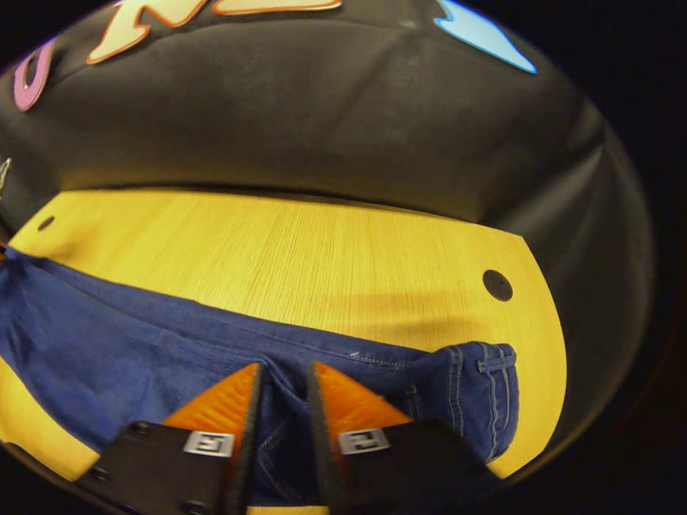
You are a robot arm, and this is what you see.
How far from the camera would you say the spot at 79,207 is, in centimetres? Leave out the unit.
25.7
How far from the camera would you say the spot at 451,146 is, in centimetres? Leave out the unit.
25.5
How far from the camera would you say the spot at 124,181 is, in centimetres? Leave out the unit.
28.9
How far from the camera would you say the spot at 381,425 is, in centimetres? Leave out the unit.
7.5
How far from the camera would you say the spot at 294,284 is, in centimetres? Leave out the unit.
23.9
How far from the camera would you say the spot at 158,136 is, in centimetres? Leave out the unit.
22.3
